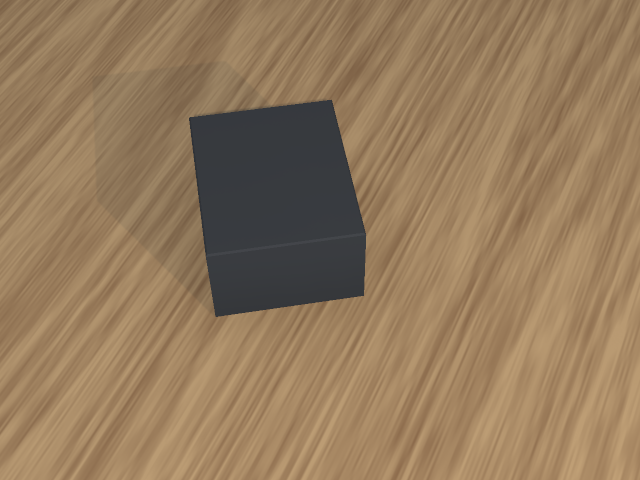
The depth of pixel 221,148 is 46.7 centimeters.
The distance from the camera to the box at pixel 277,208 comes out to 44.3 centimeters.
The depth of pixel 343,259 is 44.5 centimeters.
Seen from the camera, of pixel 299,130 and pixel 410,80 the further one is pixel 410,80.
